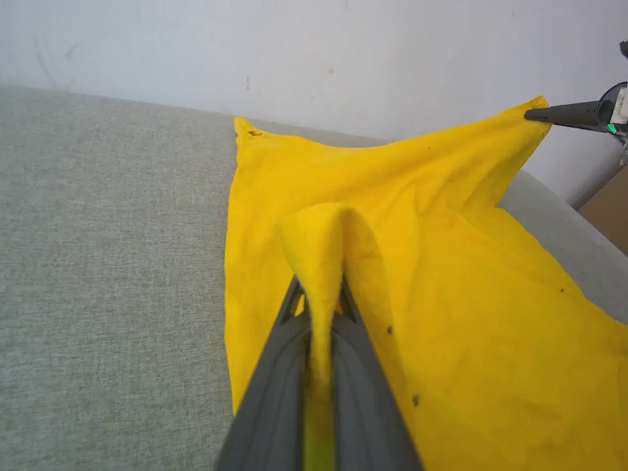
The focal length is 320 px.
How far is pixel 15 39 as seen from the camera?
396 mm

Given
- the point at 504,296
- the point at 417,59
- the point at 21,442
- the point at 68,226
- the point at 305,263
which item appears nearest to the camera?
the point at 305,263

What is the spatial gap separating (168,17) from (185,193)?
31.9 centimetres

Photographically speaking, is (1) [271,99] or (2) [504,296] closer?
(2) [504,296]

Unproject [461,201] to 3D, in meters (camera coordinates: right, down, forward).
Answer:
(0.152, -0.035, 0.328)

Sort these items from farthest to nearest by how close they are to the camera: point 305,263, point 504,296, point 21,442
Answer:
point 504,296 → point 21,442 → point 305,263

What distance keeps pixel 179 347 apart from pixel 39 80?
0.486m

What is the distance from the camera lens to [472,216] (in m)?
0.331

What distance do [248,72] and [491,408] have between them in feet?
1.667

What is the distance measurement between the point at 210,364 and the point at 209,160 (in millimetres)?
184

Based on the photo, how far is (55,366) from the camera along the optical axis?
148 millimetres

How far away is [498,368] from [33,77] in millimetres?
624

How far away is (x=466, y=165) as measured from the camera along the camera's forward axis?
322 mm

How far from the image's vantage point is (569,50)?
579 millimetres

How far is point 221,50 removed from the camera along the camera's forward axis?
46.0 centimetres

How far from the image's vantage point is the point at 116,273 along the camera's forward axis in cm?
18.4

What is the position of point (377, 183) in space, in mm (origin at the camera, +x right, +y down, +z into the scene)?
(58, -48, 294)

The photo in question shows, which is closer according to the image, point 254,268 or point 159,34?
point 254,268

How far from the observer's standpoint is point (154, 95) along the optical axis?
484 mm

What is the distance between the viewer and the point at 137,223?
21.3 cm

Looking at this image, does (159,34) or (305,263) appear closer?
(305,263)

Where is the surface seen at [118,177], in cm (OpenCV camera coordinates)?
(-14.3, -4.2, 24.0)

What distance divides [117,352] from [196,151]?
193 millimetres
